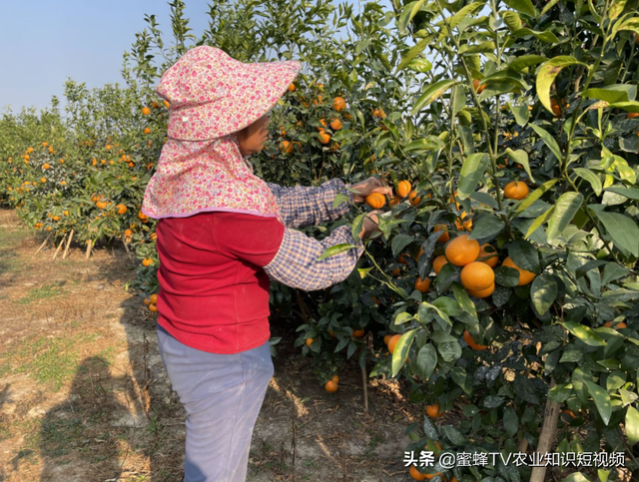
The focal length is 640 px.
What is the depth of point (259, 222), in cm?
152.5
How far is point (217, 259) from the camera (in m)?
1.574
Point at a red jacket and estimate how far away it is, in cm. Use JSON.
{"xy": [217, 278], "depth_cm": 161.1}
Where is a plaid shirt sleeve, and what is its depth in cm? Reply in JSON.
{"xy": [306, 263], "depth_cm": 157.5}
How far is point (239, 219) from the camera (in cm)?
151.4
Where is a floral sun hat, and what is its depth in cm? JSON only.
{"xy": [213, 134], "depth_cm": 152.0}
